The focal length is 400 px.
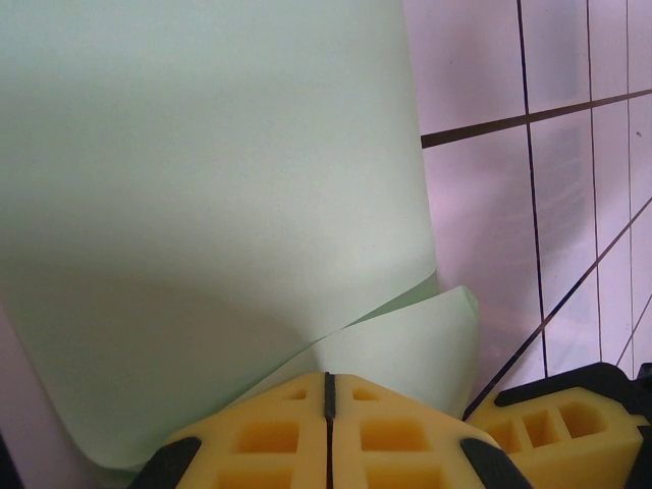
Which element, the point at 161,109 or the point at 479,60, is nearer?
the point at 161,109

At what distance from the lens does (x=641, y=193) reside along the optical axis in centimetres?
35.2

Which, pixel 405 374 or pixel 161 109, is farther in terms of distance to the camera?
pixel 405 374

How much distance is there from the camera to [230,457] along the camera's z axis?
58mm

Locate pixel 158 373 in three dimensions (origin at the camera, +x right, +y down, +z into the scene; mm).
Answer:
(-29, 23, 71)

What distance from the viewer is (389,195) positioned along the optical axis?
0.372ft

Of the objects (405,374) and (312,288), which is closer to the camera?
(312,288)

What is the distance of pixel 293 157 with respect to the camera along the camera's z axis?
3.53 inches

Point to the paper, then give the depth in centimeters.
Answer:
[204, 153], 7.5 centimeters

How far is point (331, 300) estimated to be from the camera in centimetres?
9.9

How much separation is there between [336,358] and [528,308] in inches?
4.94

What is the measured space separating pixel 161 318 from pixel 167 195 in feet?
0.07

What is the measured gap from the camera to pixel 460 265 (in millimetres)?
142

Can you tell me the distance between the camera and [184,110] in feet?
0.24

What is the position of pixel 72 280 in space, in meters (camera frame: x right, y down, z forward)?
(-0.039, 0.005, 0.062)

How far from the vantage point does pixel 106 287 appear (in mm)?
65

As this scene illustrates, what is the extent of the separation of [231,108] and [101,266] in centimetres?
3.8

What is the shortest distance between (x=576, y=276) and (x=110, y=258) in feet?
0.82
